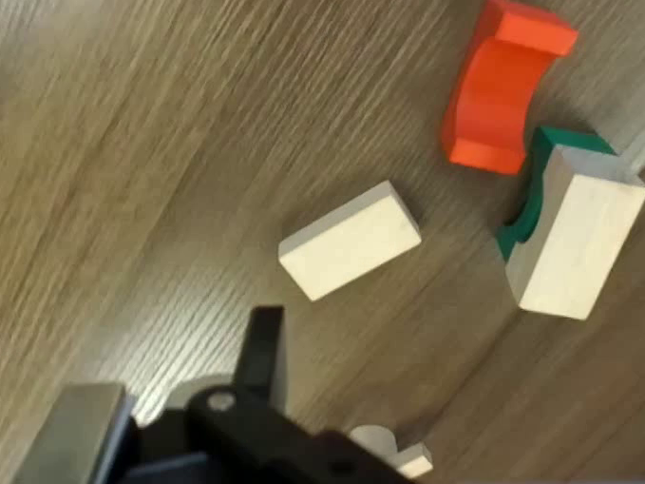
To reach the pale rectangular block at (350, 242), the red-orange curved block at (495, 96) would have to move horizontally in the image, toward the left.
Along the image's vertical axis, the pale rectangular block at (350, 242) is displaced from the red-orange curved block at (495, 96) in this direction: down.
